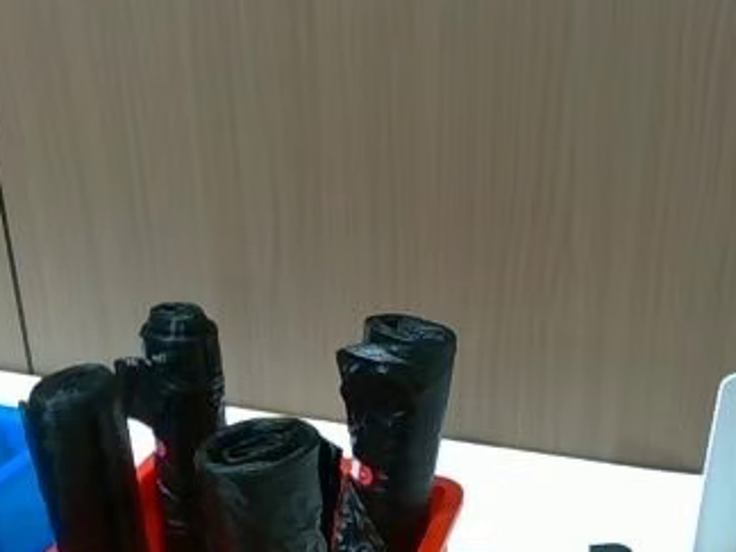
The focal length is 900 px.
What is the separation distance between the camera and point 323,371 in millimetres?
661

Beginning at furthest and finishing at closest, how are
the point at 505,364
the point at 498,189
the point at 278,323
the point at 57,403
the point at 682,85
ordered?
the point at 278,323 → the point at 505,364 → the point at 498,189 → the point at 682,85 → the point at 57,403

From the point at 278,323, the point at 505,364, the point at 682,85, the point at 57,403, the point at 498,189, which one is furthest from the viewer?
the point at 278,323

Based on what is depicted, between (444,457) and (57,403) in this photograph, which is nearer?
(57,403)

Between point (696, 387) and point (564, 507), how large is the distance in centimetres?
11.6

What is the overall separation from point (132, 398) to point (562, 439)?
31.0cm

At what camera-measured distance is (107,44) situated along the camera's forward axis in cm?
63.3

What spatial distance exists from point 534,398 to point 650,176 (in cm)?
17.3

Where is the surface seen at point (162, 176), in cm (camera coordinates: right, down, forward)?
(-14.8, -7.2, 65.1)

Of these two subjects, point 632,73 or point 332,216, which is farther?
point 332,216

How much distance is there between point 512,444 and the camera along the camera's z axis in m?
0.634

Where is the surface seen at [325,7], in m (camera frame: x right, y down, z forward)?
(-0.026, -0.170, 0.573)

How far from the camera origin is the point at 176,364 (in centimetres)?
44.3

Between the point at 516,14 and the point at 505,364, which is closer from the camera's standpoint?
the point at 516,14

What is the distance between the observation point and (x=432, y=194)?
23.15 inches

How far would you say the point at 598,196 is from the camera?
552mm

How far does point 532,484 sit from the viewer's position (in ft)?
1.940

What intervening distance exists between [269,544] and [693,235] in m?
0.344

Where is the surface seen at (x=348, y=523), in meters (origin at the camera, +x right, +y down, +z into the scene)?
(-0.009, 0.122, 0.436)

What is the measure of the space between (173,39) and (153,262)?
165 mm

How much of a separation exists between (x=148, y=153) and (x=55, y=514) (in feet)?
1.098

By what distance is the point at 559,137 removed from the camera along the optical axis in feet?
1.799

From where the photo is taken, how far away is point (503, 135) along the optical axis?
1.837ft
